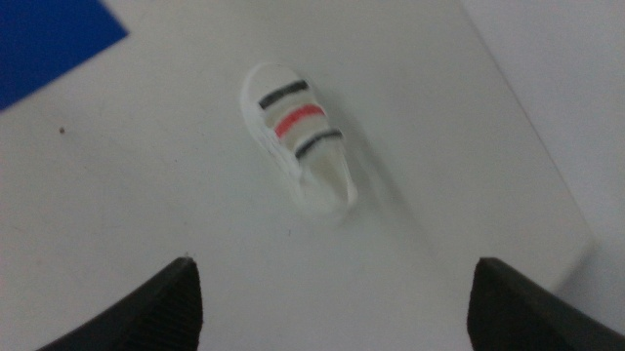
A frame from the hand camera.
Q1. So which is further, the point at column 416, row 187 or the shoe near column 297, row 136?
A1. the point at column 416, row 187

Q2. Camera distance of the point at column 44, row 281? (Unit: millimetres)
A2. around 275 millimetres

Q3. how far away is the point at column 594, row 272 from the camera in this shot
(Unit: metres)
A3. around 0.508 metres

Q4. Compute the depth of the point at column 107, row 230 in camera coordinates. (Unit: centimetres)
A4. around 29.0 centimetres

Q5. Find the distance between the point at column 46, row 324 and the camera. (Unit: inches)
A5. around 10.7 inches

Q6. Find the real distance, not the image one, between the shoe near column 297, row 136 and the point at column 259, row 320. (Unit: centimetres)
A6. around 13.8 centimetres

